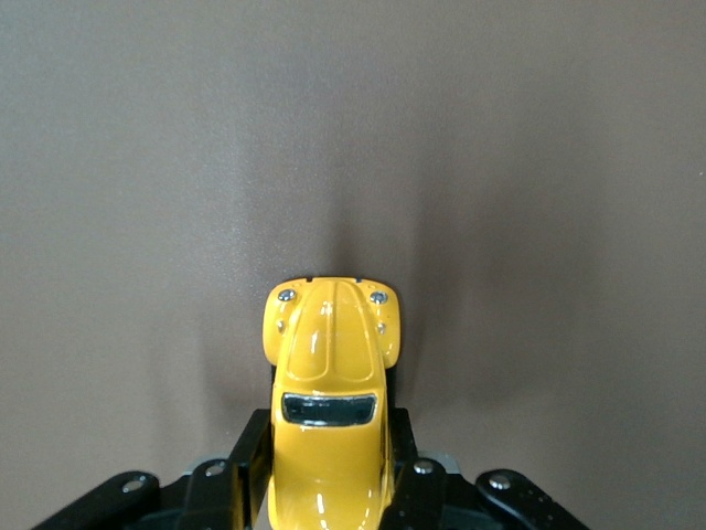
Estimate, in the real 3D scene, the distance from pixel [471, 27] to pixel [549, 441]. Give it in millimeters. 157
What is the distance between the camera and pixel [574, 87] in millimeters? 151
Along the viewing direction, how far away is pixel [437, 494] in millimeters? 104
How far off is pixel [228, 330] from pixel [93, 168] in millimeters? 76
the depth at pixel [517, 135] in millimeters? 153
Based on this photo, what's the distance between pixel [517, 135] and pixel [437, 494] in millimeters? 120
